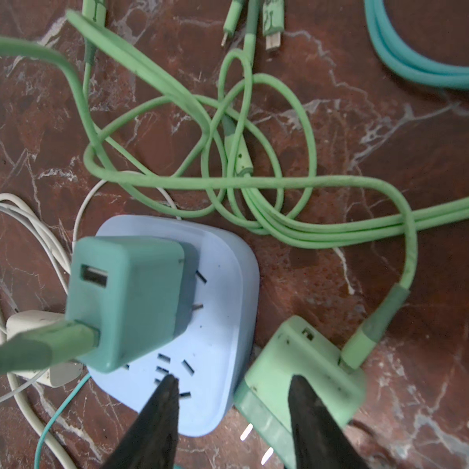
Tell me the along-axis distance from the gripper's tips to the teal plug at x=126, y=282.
0.8 centimetres
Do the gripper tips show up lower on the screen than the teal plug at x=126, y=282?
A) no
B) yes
B
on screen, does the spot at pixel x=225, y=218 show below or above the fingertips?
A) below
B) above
B
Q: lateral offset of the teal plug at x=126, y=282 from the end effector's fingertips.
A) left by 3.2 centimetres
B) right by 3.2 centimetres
A
